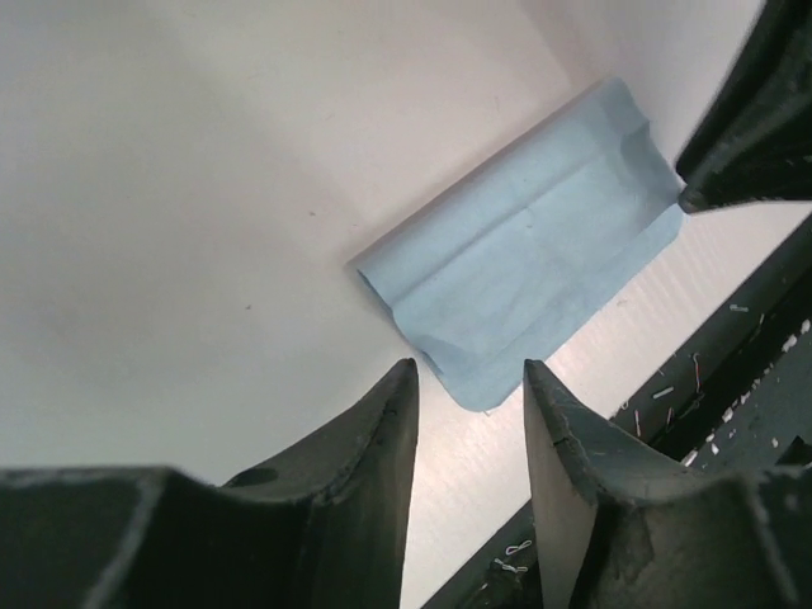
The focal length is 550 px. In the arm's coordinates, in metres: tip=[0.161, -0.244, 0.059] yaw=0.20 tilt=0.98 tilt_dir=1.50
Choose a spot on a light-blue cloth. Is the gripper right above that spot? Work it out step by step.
Light-blue cloth: pixel (501, 269)
Spot straight below the gripper: (416, 363)
Gap right in the image ~ 0.035 m
Gap up in the image ~ 0.035 m
Image right, in the arm's axes = (cos(yaw), sin(yaw)) = (cos(0.20), sin(0.20)) = (0.980, 0.199)
Image up, in the arm's axes = (-sin(yaw), cos(yaw)) = (-0.199, 0.980)
Move = gap right * image right + gap up * image up = 0.035 * (0.980, 0.199) + 0.035 * (-0.199, 0.980) = (0.027, 0.041) m
Target = tip + move = (0.161, -0.244) + (0.027, 0.041) = (0.188, -0.203) m
Length of the move = sqrt(0.027**2 + 0.041**2) = 0.049 m
Lined up (within 0.02 m)? 0.049 >= 0.02, so no
